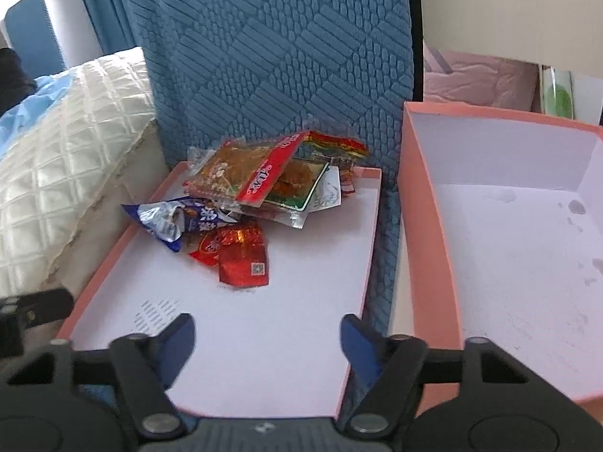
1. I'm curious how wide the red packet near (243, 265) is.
5.2 centimetres
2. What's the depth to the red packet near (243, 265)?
36.4 centimetres
